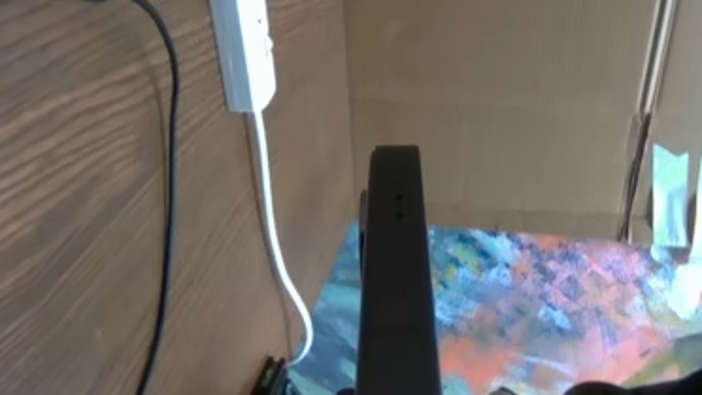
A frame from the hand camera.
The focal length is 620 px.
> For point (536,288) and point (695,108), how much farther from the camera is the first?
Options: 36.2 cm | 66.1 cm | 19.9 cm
19.9 cm
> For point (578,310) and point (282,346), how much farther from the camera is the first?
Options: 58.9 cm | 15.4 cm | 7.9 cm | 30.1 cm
30.1 cm
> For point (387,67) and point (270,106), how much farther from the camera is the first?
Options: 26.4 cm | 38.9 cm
26.4 cm
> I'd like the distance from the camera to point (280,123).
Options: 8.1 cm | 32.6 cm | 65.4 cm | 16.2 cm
65.4 cm
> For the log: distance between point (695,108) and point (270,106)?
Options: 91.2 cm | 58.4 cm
58.4 cm
